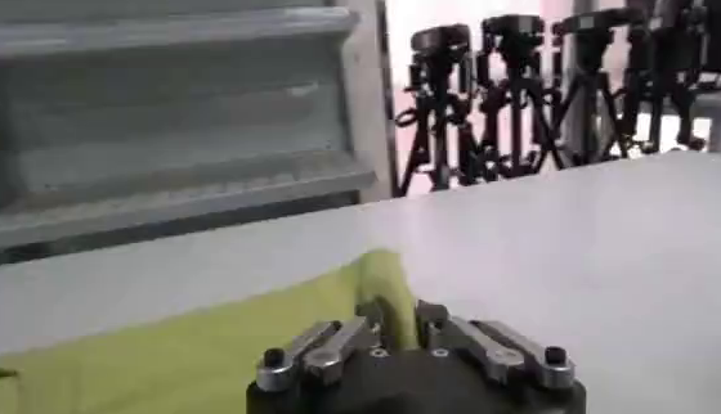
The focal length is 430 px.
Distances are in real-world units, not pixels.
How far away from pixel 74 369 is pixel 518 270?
319 millimetres

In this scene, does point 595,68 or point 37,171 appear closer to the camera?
point 37,171

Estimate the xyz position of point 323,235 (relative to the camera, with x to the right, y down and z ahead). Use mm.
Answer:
(-40, 32, 471)

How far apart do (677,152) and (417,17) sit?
1062 millimetres

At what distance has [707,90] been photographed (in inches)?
62.44

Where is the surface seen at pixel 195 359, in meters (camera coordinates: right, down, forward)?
(-0.101, 0.094, 0.263)

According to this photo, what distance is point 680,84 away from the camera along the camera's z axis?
1.31m

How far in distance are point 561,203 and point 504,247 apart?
15.0cm

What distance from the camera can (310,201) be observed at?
1.32m

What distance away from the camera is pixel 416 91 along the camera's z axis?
1.23m

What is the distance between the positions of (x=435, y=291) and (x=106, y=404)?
22.3cm

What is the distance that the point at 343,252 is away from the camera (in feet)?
1.38

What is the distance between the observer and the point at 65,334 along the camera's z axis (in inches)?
12.82

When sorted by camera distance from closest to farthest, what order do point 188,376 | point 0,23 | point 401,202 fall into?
point 188,376 < point 401,202 < point 0,23

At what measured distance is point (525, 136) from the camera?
1.42m

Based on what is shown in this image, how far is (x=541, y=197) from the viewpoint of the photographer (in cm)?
52.0

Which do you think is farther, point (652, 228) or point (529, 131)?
point (529, 131)

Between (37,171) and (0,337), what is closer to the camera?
(0,337)

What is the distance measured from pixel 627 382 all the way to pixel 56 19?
56.19 inches

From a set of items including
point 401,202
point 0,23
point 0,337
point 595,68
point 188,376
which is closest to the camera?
point 188,376

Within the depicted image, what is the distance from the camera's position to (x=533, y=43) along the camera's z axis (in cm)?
122.6

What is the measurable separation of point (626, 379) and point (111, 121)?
1.31 meters

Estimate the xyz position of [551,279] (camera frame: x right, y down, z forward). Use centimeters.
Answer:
(14.9, 5.6, 32.4)
